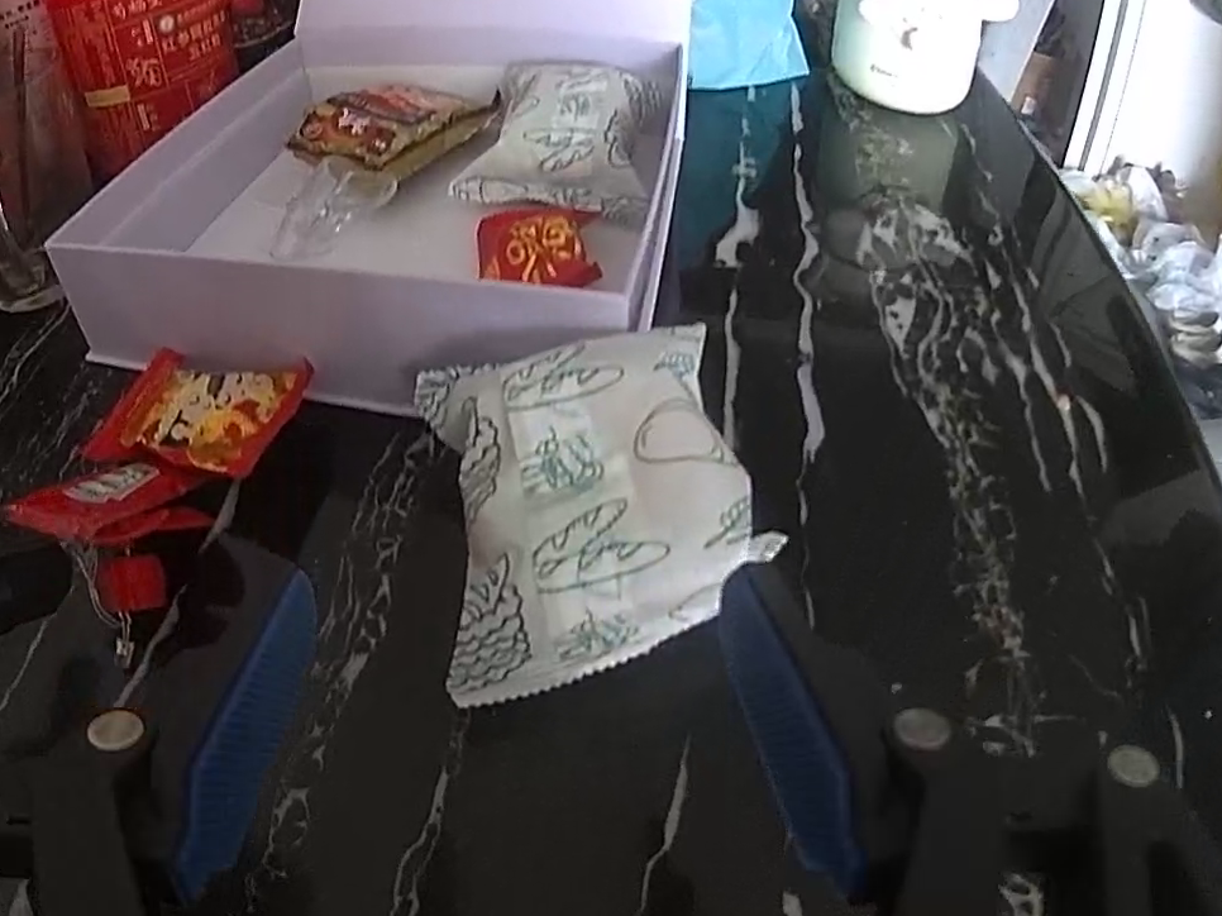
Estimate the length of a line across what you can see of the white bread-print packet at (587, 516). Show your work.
Physical size ≈ 8.2 cm
Opposite edges: (550, 350), (621, 663)
Size in the image = √((621 - 550)² + (663 - 350)²) = 321 px
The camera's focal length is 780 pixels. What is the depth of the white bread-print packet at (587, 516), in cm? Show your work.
Distance = focal length × physical size / size in the image = 780 × 8.2 / 321 = 19.9 cm
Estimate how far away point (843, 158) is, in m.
0.387
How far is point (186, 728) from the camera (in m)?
0.077
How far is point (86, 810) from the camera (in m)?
0.061
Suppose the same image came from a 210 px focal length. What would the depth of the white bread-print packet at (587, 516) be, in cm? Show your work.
Distance = focal length × physical size / size in the image = 210 × 8.2 / 321 = 5.4 cm
